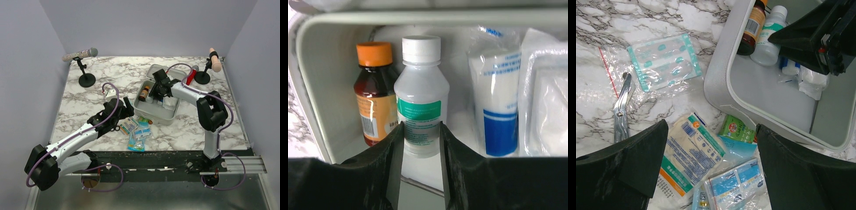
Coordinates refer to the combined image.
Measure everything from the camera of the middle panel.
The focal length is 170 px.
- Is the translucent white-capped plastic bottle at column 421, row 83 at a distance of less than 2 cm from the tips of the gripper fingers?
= No.
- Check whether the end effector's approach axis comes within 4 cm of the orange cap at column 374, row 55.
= No.
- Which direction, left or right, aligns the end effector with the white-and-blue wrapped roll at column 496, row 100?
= right
